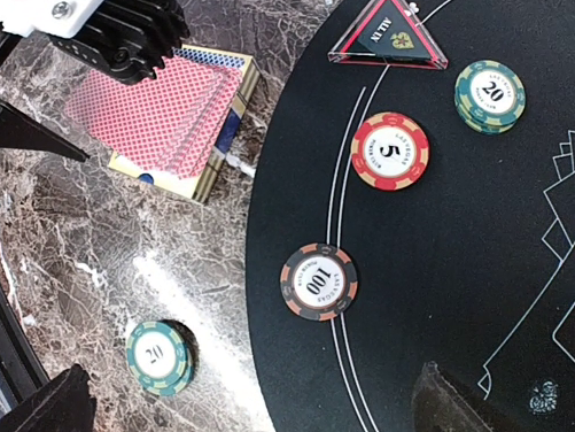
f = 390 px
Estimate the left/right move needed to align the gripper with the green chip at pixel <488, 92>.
12.7 cm right
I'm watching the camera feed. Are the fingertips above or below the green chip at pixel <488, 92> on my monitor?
Below
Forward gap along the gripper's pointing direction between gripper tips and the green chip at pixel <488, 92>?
12.7 cm
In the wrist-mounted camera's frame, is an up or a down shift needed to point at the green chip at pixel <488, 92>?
Up
